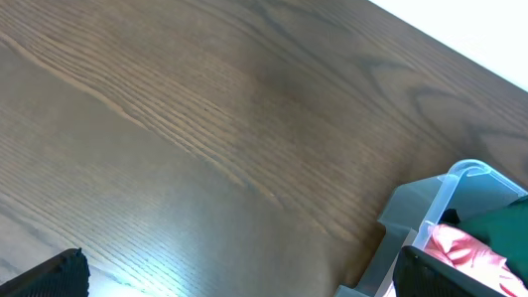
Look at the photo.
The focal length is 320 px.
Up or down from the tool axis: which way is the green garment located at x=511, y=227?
Down

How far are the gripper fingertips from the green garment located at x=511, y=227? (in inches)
14.6 inches

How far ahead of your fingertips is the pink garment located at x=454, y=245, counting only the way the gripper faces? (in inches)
7.4 inches

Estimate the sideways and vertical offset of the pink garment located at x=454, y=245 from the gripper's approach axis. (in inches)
Right by 9.2 inches / down by 6.6 inches

